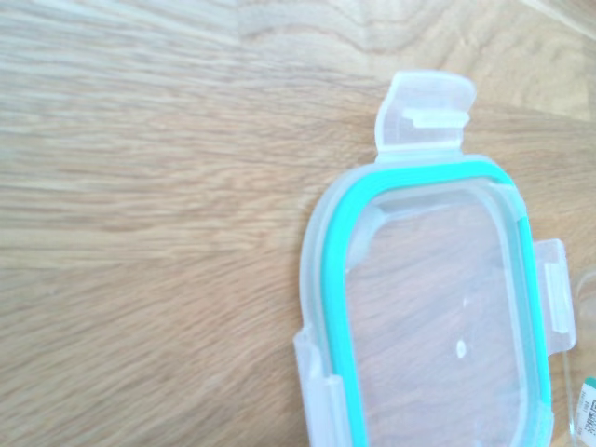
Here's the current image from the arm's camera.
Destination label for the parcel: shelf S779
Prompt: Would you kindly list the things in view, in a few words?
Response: Clear lid with turquoise seal, wooden surface, clear object with label

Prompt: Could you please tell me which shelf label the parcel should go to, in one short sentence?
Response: The parcel should go to shelf S779.

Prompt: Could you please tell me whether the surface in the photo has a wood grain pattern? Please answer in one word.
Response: Yes

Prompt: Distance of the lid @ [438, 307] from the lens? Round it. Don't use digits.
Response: nineteen centimetres

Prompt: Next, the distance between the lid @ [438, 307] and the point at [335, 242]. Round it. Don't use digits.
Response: six centimetres

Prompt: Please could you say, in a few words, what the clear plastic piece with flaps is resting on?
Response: On a wooden surface

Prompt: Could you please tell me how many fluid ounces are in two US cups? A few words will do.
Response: 16 US fluid ounces

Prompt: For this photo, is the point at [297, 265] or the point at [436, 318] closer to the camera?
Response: the point at [297, 265]

